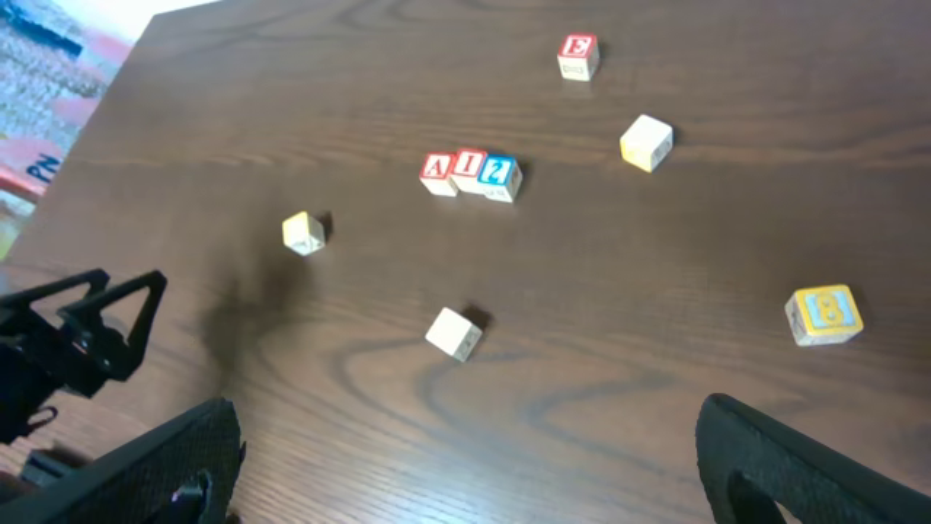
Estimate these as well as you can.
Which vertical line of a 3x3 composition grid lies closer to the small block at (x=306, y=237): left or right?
left
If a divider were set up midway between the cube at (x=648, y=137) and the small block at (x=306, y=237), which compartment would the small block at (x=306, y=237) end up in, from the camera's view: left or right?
left
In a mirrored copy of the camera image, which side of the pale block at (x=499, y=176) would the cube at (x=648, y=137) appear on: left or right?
left
